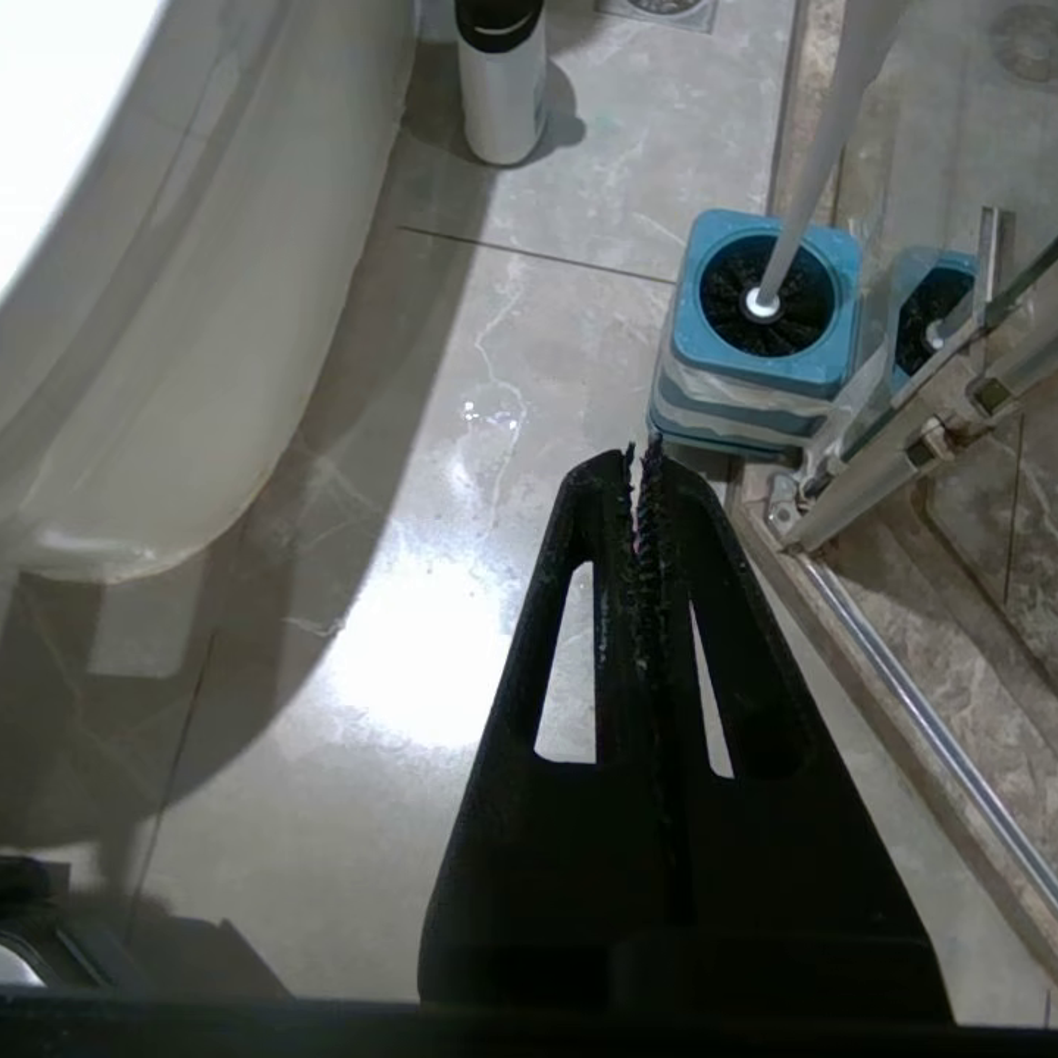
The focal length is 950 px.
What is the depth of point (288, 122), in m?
0.545
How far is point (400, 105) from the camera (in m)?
0.758
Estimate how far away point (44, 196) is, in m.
0.294
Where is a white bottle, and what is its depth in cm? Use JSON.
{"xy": [504, 141], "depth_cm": 72.4}
